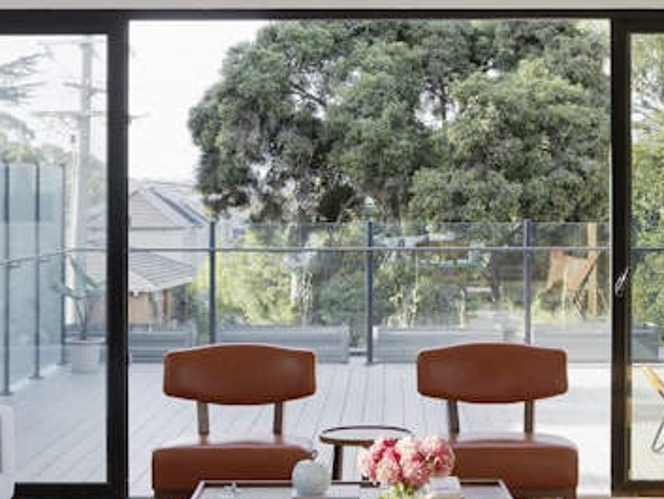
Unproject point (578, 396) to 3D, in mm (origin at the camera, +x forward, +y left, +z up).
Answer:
(8556, -1398, -832)

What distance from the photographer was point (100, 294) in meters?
7.27

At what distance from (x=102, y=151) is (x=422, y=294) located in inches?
88.5

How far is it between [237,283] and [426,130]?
6.41 feet

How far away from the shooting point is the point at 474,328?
8686 millimetres

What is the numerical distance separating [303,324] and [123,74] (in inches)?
82.6

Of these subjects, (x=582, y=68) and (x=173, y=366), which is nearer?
(x=173, y=366)

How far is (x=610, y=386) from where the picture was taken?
23.6 feet

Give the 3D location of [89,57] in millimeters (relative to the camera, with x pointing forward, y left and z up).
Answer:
(7205, 1137, 903)

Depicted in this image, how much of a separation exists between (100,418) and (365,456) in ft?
8.70

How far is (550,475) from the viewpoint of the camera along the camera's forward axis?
19.6 feet

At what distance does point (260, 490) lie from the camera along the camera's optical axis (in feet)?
17.9

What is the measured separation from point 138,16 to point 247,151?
8.27 ft

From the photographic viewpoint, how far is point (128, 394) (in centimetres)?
729

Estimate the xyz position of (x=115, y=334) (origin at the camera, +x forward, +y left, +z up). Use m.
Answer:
(7.24, 1.01, -0.40)

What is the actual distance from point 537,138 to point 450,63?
2.46ft

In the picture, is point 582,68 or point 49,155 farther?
point 582,68

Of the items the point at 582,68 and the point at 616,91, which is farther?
the point at 582,68

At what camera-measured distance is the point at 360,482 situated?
5.69 metres

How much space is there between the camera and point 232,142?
375 inches

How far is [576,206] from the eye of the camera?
1023 cm
